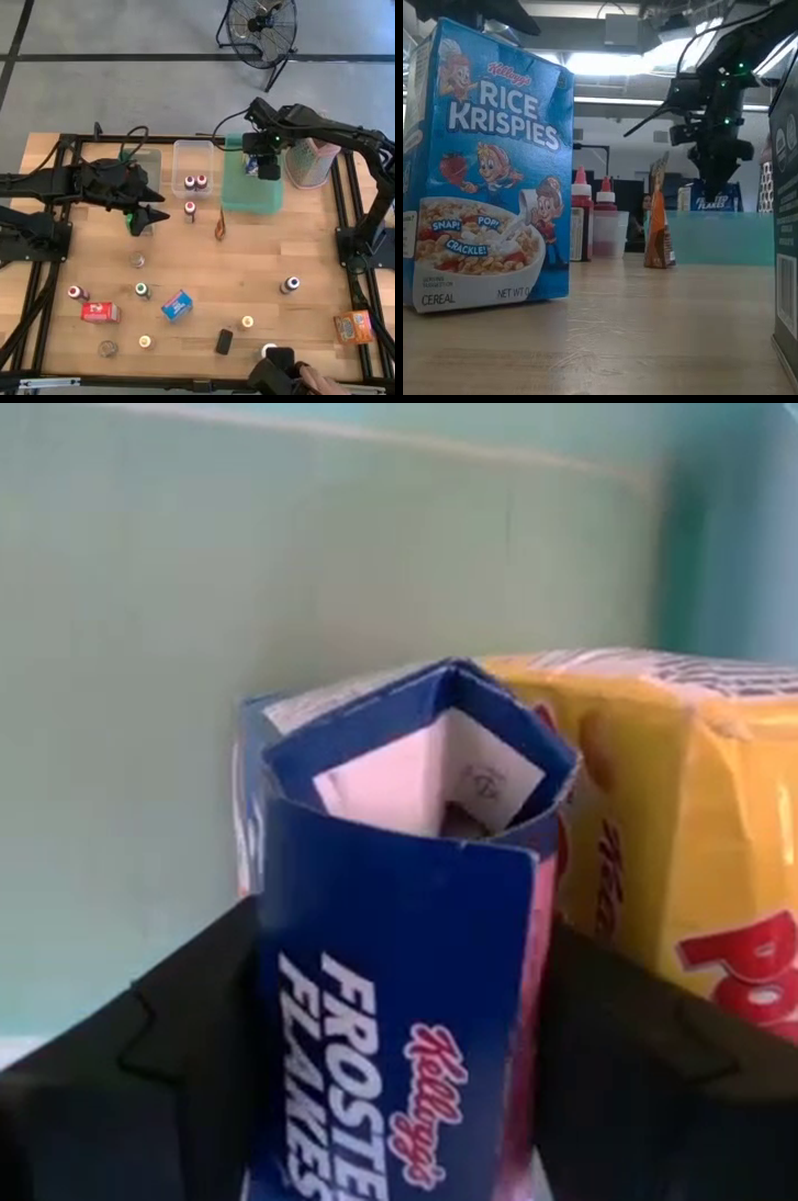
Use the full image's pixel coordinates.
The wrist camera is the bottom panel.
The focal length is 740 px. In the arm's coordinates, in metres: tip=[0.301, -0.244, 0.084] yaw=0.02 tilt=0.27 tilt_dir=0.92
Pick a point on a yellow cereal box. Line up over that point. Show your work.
Yellow cereal box: pixel (776, 844)
Where the gripper would land: (391, 930)
Gap right in the image ≈ 0.035 m
Gap up in the image ≈ 0.018 m
Image right, in the arm's axes = (cos(yaw), sin(yaw)) = (cos(0.02), sin(0.02)) = (1.000, 0.020)
Image up, in the arm's axes = (-sin(yaw), cos(yaw)) = (-0.020, 1.000)
Move = gap right · image right + gap up · image up = 0.035 · (1.000, 0.020) + 0.018 · (-0.020, 1.000) = (0.035, 0.019) m
Goal = tip + move = (0.301, -0.244) + (0.035, 0.019) = (0.336, -0.225) m
Distance to move = √(0.035² + 0.019²) = 0.040 m
Lined up to begin with (within 0.02 m)? 0.040 ≥ 0.02, so no
